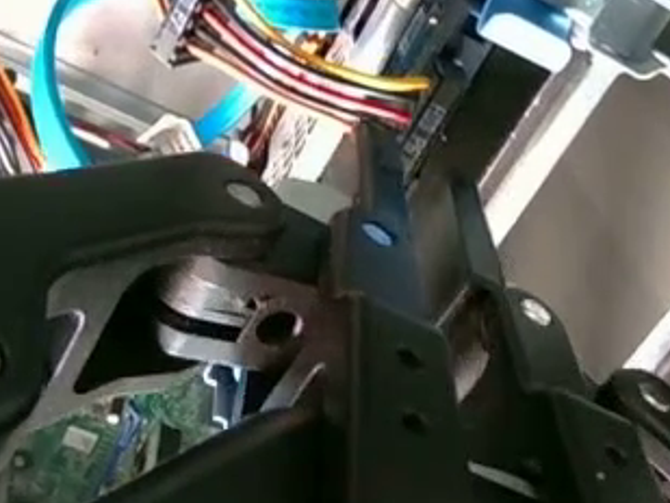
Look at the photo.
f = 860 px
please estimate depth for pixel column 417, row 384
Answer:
8.9 cm
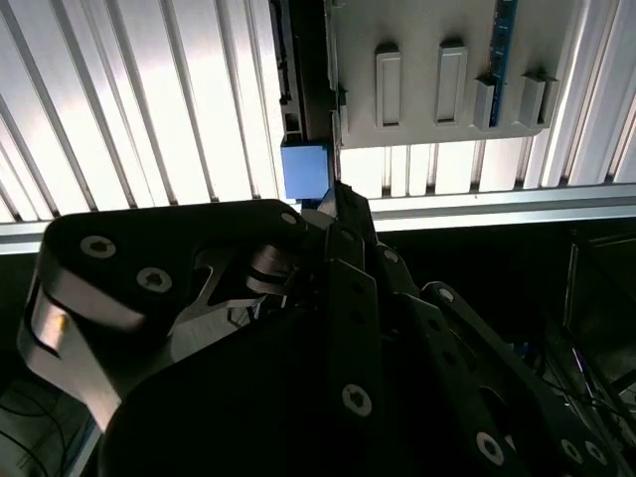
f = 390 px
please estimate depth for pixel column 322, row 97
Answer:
16.4 cm
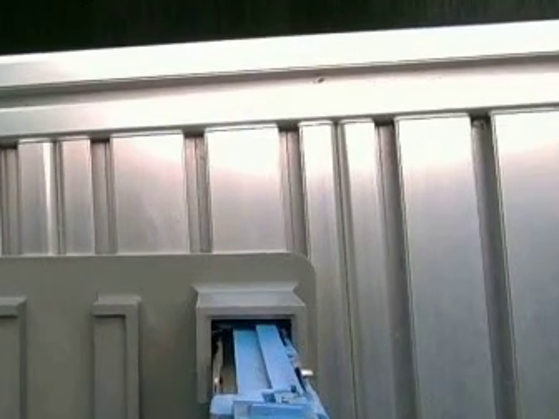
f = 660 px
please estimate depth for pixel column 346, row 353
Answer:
28.3 cm
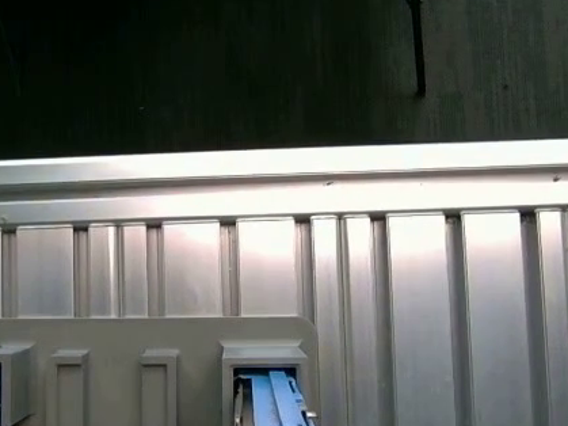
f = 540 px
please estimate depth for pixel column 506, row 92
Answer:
116.1 cm
